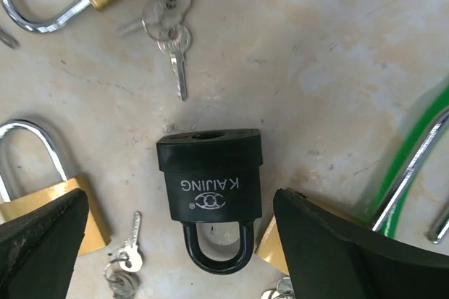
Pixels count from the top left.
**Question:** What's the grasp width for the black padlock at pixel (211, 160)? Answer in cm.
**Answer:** 5.0

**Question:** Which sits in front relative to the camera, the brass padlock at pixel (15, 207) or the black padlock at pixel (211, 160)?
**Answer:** black padlock

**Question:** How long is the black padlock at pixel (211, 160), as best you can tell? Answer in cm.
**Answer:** 8.8

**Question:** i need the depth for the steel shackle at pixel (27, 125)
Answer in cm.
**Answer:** 20.0

